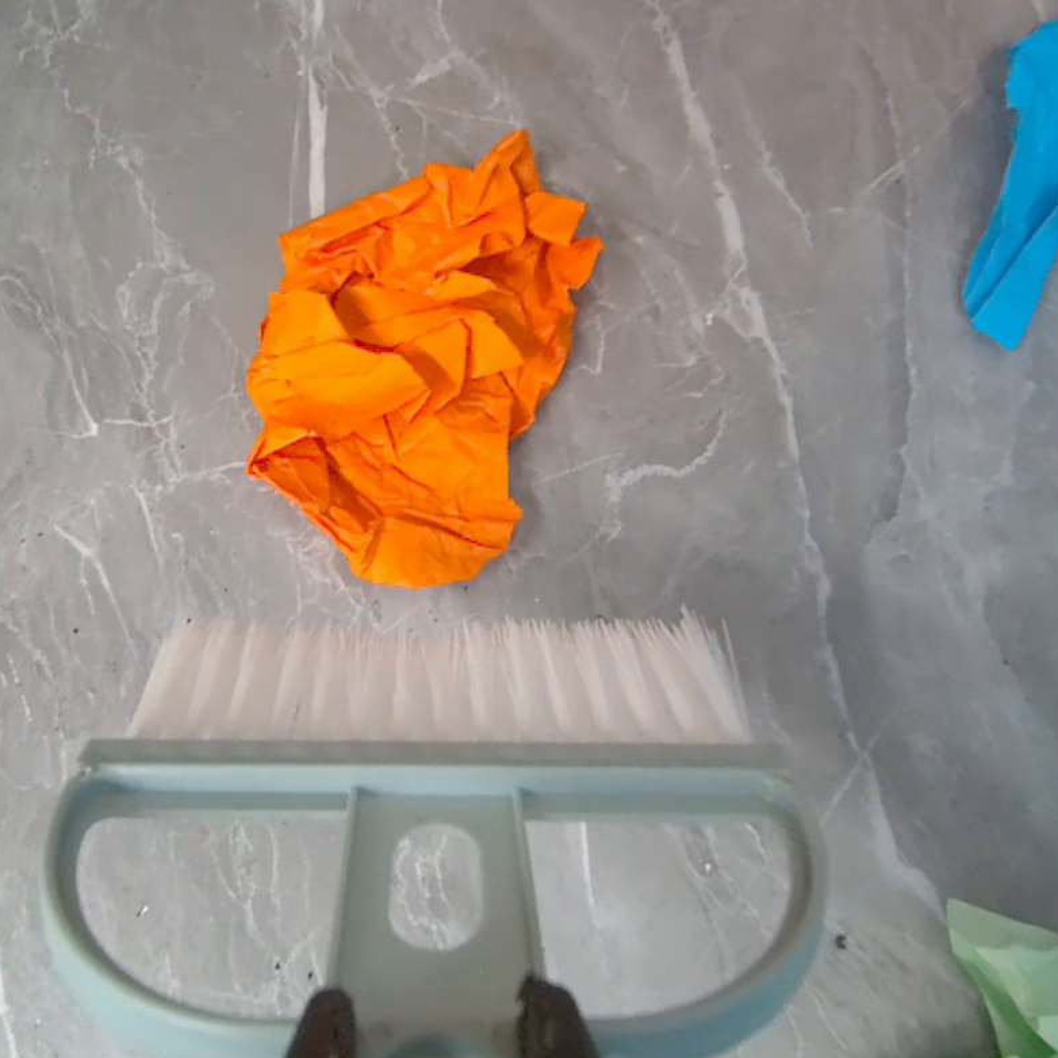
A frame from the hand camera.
object width the orange paper scrap (millimeters) = 83
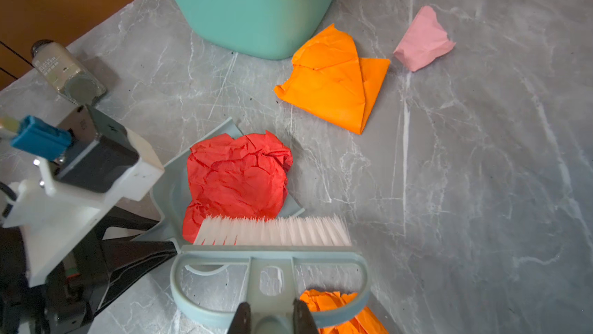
object width the small orange scrap at [332, 85] (millimeters) = 101
